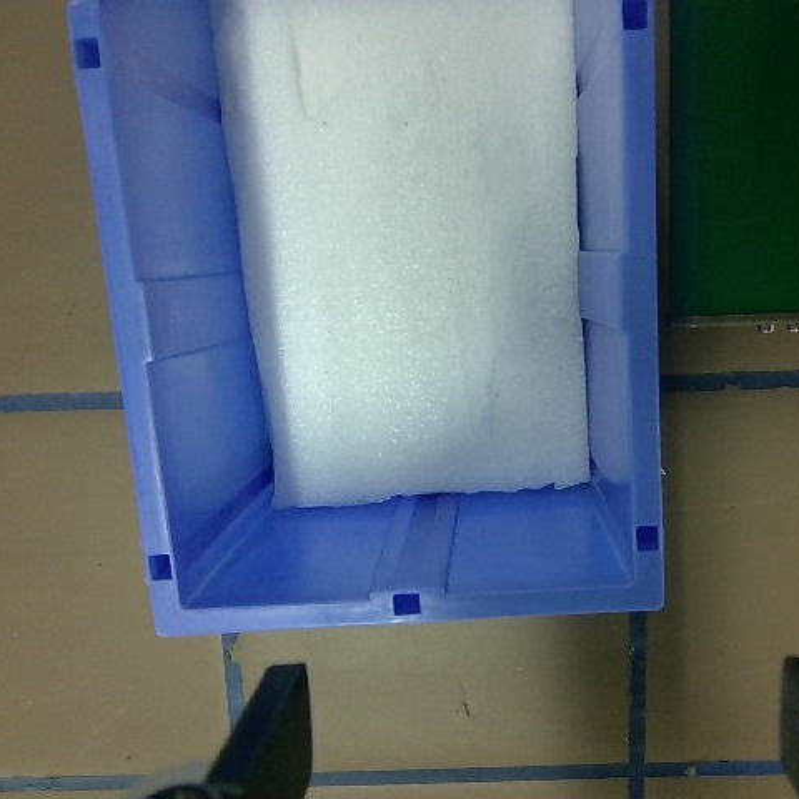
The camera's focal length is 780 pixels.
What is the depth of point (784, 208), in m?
0.347
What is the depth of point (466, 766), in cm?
47.8
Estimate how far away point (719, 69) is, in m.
0.336
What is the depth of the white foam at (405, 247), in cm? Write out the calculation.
Real size ~ 16.6 cm
Edges: (244, 253), (576, 241)
Apparent size = sqrt((576 - 244)**2 + (253 - 241)**2) = 332 px
Depth = focal length * real size / apparent size = 780 * 16.6 / 332 = 39.0 cm
